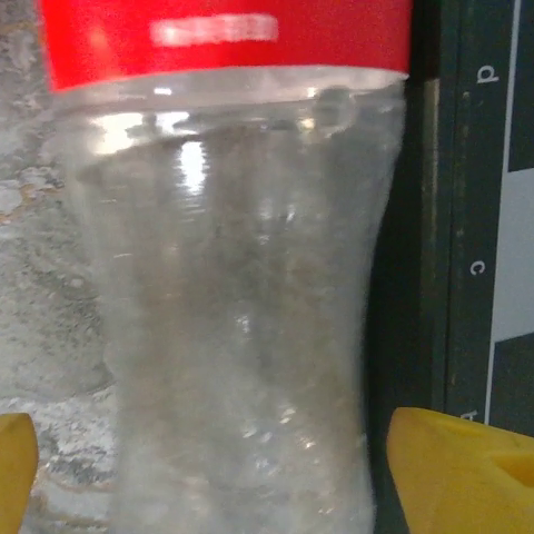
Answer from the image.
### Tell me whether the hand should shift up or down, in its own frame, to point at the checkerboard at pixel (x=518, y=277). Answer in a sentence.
The gripper should go up.

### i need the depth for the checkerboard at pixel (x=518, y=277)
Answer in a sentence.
Its depth is about 9.8 cm.

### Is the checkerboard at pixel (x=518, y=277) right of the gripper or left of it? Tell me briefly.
Easy: right.

